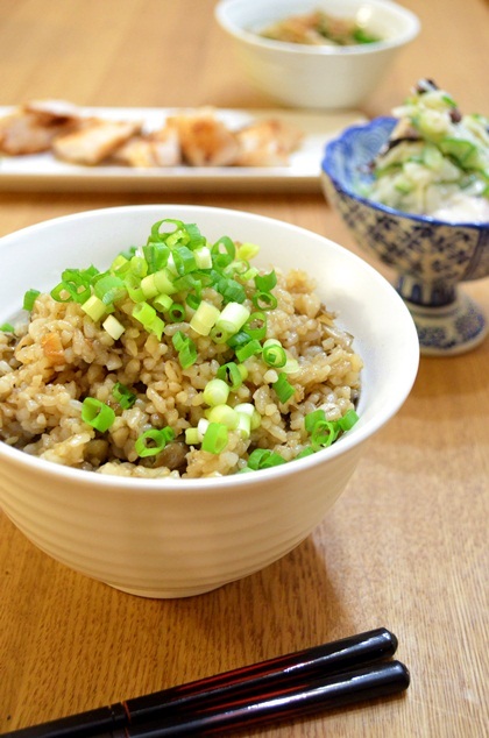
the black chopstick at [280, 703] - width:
0.3 inches
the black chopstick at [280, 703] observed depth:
11.8 inches
